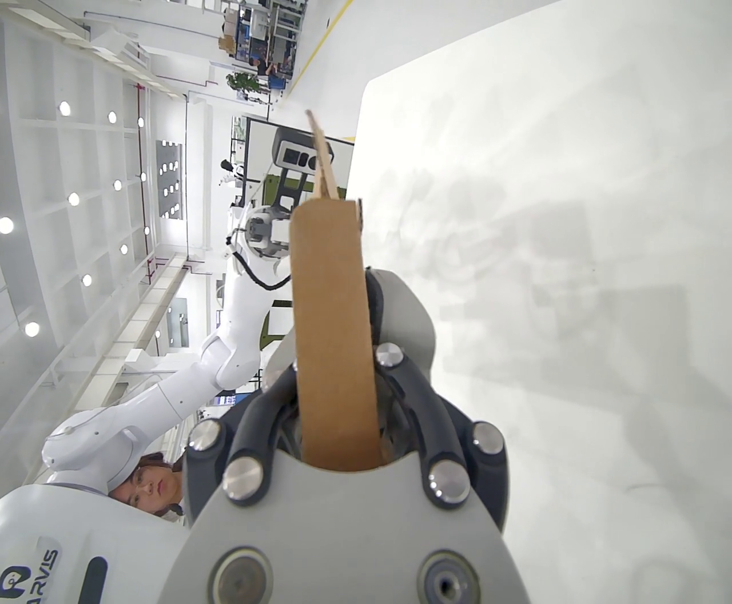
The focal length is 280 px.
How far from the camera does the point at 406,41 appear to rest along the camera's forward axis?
1557mm

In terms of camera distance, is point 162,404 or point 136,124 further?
point 136,124

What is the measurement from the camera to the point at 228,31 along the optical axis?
4.169m

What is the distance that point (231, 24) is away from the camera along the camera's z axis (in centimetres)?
412.3

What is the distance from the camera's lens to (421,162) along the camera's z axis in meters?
0.378

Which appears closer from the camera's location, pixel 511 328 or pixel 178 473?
pixel 511 328

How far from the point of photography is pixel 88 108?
13.874ft

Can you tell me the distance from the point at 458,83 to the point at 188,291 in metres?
6.203

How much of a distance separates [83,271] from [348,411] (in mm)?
6504

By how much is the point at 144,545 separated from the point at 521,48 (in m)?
0.704

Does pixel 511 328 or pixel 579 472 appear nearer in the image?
pixel 579 472

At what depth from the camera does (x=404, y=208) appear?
0.416 meters

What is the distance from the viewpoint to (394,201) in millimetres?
446

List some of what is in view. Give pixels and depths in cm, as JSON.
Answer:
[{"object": "brown cardboard strip", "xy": [331, 320], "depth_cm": 8.6}, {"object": "white table", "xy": [572, 228], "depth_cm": 19.6}]

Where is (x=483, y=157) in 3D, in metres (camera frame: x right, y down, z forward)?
(0.125, -0.132, 0.275)

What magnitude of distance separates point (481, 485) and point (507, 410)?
223mm

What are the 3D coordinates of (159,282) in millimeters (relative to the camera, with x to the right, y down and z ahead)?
(-4134, -62, 5437)

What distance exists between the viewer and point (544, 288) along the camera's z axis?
0.215 m
